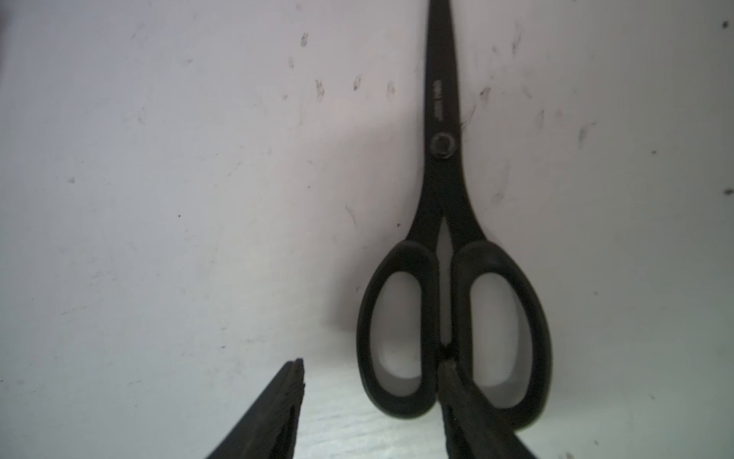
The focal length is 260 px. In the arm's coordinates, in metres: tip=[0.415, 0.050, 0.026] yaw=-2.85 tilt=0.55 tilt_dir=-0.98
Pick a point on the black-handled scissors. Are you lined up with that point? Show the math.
Black-handled scissors: at (480, 257)
Where the gripper would land: (372, 360)
Error right in the image ~ 0.042 m
Error up in the image ~ 0.041 m
Image right, in the arm's axes = (cos(yaw), sin(yaw)) = (cos(-2.85), sin(-2.85)) = (-0.958, -0.287)
Image up, in the arm's axes = (-sin(yaw), cos(yaw)) = (0.287, -0.958)
Move = error right * image right + error up * image up = 0.042 * (-0.958, -0.287) + 0.041 * (0.287, -0.958) = (-0.028, -0.051) m
Goal = tip + move = (0.415, 0.050) + (-0.028, -0.051) = (0.387, -0.001) m
Distance to move = sqrt((-0.028)**2 + (-0.051)**2) = 0.058 m
Lined up (within 0.02 m)? 0.058 >= 0.02, so no
